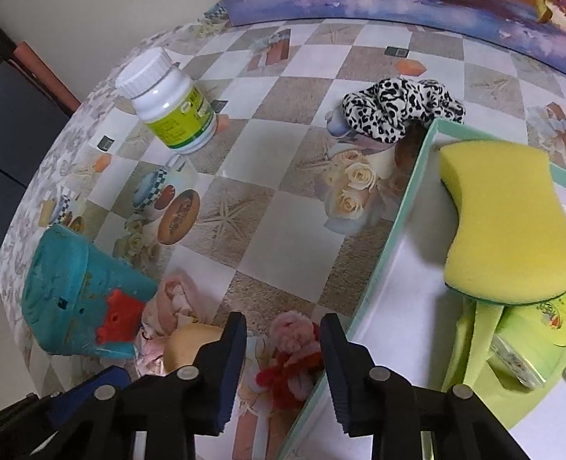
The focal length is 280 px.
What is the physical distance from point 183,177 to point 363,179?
0.528 feet

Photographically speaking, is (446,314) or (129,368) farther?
(129,368)

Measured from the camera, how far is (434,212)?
159 millimetres

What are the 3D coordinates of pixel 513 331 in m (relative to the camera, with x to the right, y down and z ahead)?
(0.109, 0.046, 0.093)

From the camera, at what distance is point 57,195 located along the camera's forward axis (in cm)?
34.6

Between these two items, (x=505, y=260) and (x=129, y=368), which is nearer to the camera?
(x=505, y=260)

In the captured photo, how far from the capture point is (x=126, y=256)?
0.767 feet

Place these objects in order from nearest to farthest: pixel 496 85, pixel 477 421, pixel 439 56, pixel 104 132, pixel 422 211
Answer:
pixel 477 421
pixel 422 211
pixel 496 85
pixel 439 56
pixel 104 132

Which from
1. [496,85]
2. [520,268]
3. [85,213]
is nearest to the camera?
[520,268]

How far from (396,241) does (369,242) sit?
0.059 ft

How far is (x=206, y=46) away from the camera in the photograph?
370mm

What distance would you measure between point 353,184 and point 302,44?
0.219m

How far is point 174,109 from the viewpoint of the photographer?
8.22 inches

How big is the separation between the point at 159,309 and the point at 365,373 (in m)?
0.142

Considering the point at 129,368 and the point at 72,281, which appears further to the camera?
the point at 129,368

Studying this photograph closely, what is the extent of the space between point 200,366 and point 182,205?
176 mm

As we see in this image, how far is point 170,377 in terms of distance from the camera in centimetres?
7.4

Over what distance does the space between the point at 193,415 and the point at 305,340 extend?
7.7cm

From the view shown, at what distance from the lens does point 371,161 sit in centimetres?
19.3

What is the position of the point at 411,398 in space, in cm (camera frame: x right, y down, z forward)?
(3.7, 4.7, 6.3)

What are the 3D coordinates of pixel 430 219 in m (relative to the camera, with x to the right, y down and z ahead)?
(0.092, -0.007, 0.159)

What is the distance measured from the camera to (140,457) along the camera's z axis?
0.480ft

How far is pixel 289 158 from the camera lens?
0.712 feet
